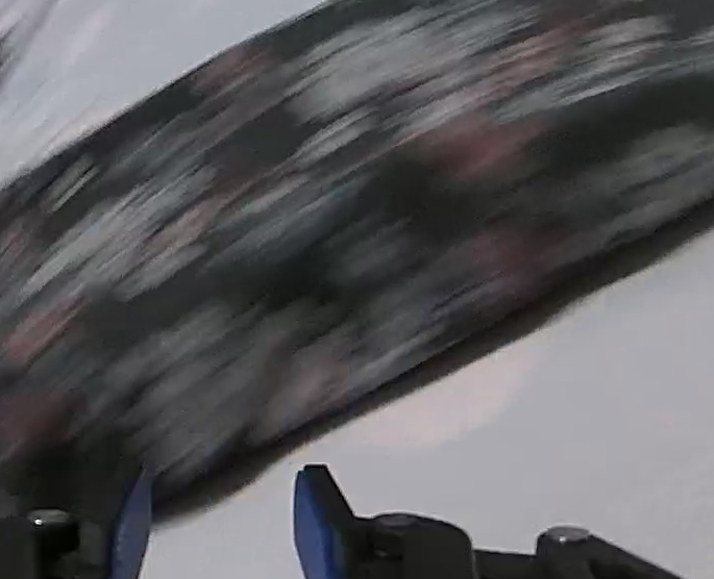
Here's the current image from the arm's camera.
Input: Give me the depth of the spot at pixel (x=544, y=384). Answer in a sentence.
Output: The range from the camera to the spot at pixel (x=544, y=384) is 8.0 inches.
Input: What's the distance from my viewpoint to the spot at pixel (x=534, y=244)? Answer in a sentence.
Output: In this image, the depth of the spot at pixel (x=534, y=244) is roughly 8.4 inches.
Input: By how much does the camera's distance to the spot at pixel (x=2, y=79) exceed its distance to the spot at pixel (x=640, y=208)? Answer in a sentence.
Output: With the spot at pixel (x=640, y=208) set to zero depth, the spot at pixel (x=2, y=79) sits at 15.7 inches.
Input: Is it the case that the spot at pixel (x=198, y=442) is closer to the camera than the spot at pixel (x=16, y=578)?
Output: no
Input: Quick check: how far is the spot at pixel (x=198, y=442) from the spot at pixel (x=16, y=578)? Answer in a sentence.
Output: A string stretched from the spot at pixel (x=198, y=442) to the spot at pixel (x=16, y=578) would measure 5.6 inches.
